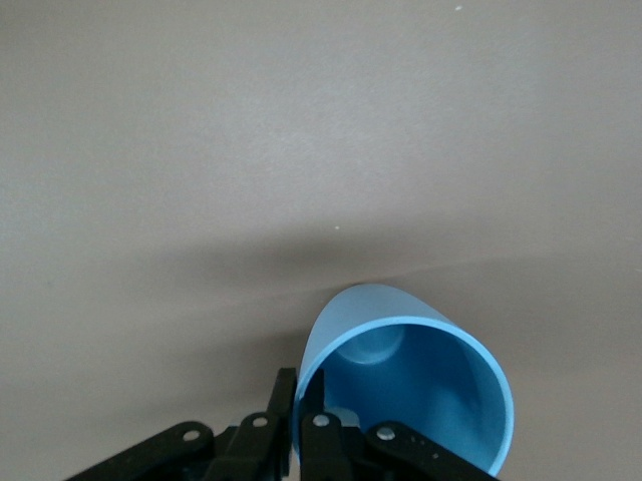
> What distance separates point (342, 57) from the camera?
Approximately 22.7 cm.
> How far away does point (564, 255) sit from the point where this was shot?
Approximately 24.9 cm.
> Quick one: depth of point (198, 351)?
Approximately 25.7 cm.
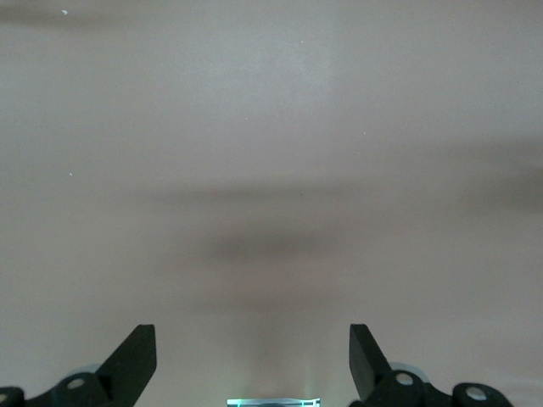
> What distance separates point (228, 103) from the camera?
Approximately 52.5 cm.
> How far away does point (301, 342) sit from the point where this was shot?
Approximately 66.0 cm.
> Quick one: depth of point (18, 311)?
Approximately 62.3 cm.
